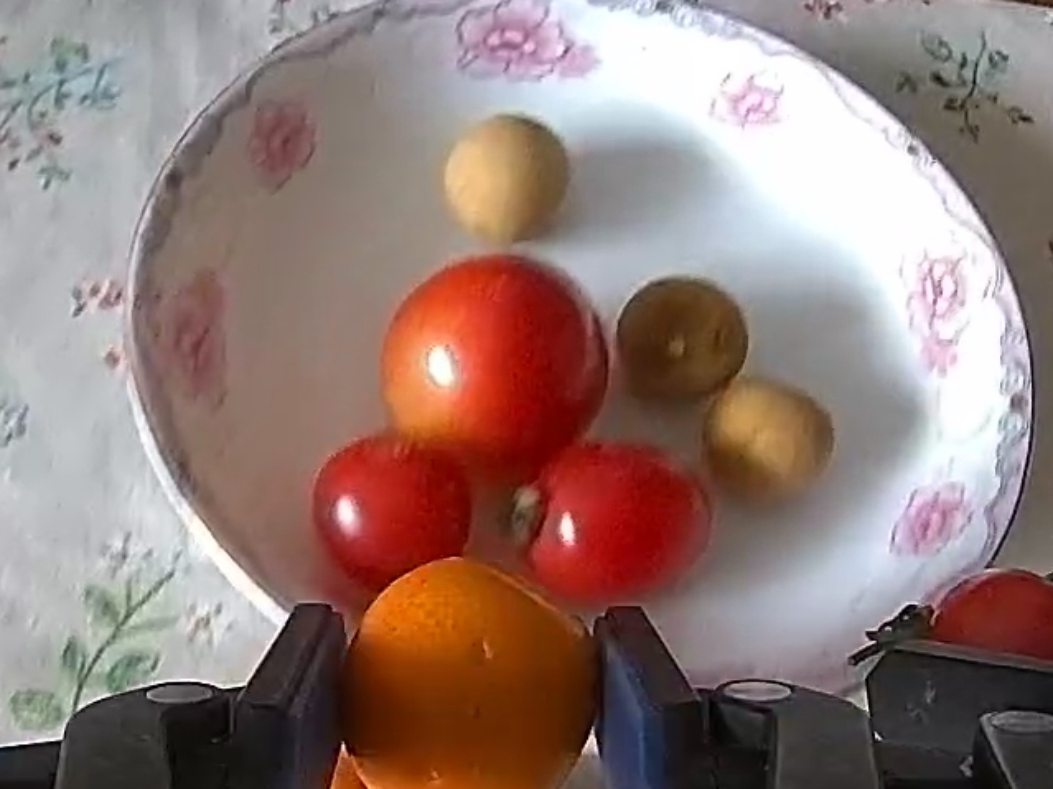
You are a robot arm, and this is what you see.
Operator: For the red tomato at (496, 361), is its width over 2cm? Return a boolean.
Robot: true
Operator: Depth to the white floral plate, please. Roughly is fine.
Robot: 29cm
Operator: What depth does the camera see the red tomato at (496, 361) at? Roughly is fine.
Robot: 21cm
